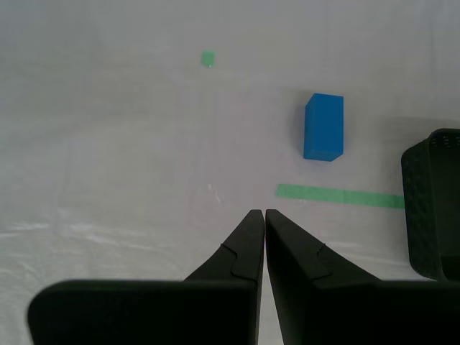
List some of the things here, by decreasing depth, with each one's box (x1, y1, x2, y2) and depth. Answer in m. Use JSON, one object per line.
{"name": "black plastic basket", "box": [401, 129, 460, 280], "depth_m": 0.392}
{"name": "blue rectangular block", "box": [304, 93, 344, 162], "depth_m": 0.359}

